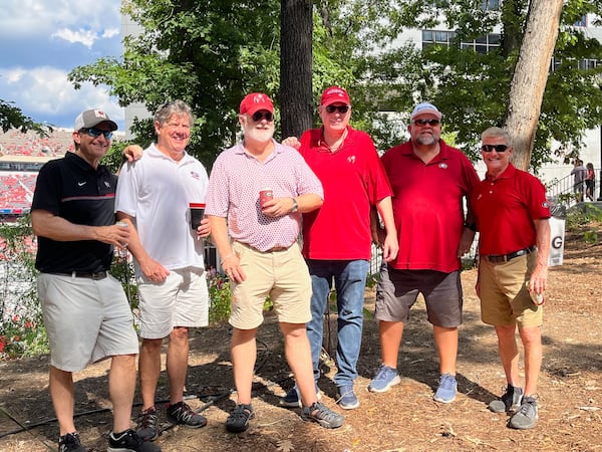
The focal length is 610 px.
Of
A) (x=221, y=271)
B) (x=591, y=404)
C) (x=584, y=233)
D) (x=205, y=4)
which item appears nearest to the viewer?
(x=591, y=404)

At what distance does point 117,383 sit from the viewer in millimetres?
3596

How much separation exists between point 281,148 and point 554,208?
15.5 feet

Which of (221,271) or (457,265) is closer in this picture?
(457,265)

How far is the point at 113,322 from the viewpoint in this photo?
12.0 feet

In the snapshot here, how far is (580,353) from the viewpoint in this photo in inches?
228

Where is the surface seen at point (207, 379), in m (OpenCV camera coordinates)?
(-0.83, 1.35, 5.39)

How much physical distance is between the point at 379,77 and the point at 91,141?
14.5 m

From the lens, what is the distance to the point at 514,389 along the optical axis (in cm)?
430

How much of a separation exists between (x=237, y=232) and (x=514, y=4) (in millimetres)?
13619

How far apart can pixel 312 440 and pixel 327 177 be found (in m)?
1.74

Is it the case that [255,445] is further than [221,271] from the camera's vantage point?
No

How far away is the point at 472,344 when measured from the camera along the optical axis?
623cm

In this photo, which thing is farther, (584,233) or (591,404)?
(584,233)

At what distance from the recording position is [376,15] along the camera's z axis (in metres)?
24.8

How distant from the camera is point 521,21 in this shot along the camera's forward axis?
14.7 metres

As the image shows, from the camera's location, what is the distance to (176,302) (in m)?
4.09

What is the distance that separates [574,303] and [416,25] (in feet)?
38.8

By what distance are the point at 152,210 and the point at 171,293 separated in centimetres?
56

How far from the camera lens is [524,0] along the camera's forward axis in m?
15.2

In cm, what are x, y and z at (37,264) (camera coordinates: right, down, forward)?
(-154, 23, 359)

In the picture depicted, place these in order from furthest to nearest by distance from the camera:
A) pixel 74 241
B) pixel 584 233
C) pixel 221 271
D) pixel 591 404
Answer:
pixel 584 233 > pixel 221 271 > pixel 591 404 > pixel 74 241

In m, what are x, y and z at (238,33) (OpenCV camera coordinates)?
(-1.74, -5.34, 17.00)
